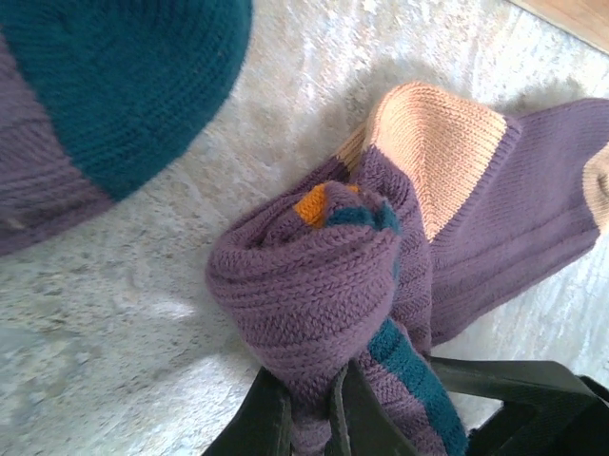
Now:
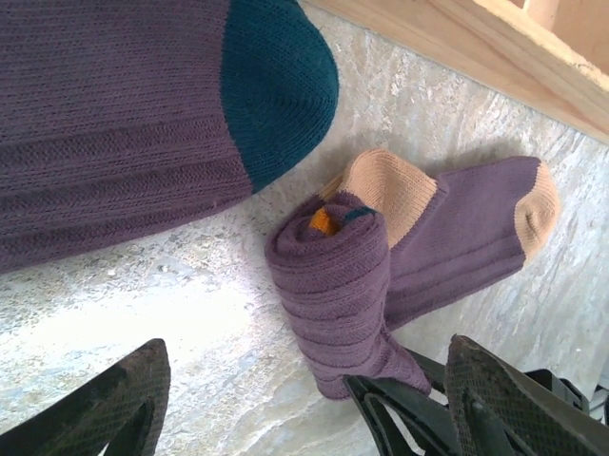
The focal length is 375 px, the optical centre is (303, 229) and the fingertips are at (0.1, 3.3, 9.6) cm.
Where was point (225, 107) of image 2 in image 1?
[8, 23]
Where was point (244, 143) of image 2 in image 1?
[59, 97]
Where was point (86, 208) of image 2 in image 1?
out of view
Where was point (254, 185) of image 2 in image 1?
[93, 179]
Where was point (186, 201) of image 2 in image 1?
out of view
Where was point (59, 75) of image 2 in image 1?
out of view
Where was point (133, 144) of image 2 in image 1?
out of view
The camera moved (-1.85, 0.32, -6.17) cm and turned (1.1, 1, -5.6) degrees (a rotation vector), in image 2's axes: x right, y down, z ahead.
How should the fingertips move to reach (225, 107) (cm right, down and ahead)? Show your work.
In image 1: (8, 23)
Lens distortion: small
Without the rotation = (8, 23) rotated by (-1.1, -1, 5.6) degrees = (22, 2)
Shift in x = 22 - 225 = -203 px
Pixels from centre = 22 - 303 = -281 px
Depth = (focal length * move right - pixels from centre * move ahead) / shift = (375 * (-1.85) - (-281) * (-6.17)) / (-203) = (-693.75 - 1733.77) / (-203) = -2427.52 / (-203) = 12.0 cm
Right of the camera = (x - centre x) * depth / focal length = (225 - 303) * 12.0 / 375 = -2.5 cm
Down from the camera = (y - centre y) * depth / focal length = (107 - 229) * 12.0 / 375 = -3.9 cm
From the fingertips = (right, down, depth) - fingertips = (-2.5, -3.9, 12.0) - (0.1, 3.3, 9.6) = (-2.6, -7.2, 2.4) cm
Would closing now pinch that exact spot? no
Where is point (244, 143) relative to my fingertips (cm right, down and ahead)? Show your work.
In image 1: (59, 97)
Lens distortion: small
Without the rotation = (59, 97) rotated by (-1.1, -1, 5.6) degrees = (65, 80)
Shift in x = 65 - 244 = -179 px
Pixels from centre = 65 - 303 = -238 px
Depth = (focal length * move right - pixels from centre * move ahead) / shift = (375 * (-1.85) - (-238) * (-6.17)) / (-179) = (-693.75 - 1468.46) / (-179) = -2162.21 / (-179) = 12.1 cm
Right of the camera = (x - centre x) * depth / focal length = (244 - 303) * 12.1 / 375 = -1.9 cm
Down from the camera = (y - centre y) * depth / focal length = (143 - 229) * 12.1 / 375 = -2.8 cm
From the fingertips = (right, down, depth) - fingertips = (-1.9, -2.8, 12.1) - (0.1, 3.3, 9.6) = (-2.0, -6.1, 2.5) cm
Would closing now pinch that exact spot? no
